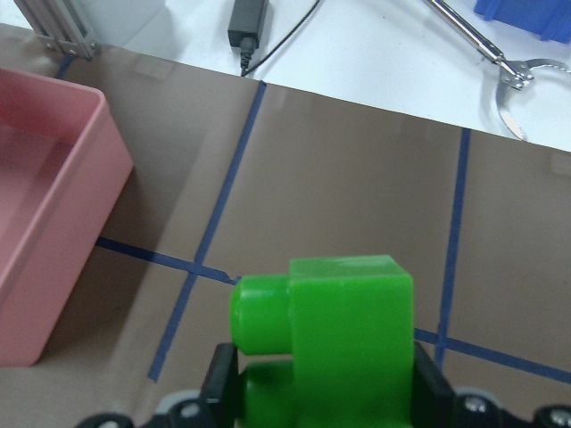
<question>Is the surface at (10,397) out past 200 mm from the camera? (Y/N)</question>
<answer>Y.</answer>
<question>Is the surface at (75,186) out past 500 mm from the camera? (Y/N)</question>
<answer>N.</answer>
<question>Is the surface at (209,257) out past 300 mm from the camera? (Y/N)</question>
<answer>Y.</answer>
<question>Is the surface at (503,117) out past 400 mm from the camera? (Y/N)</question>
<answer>Y.</answer>
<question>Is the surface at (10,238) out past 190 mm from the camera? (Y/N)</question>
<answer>Y.</answer>
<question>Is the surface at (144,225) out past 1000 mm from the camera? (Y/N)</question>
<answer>N.</answer>
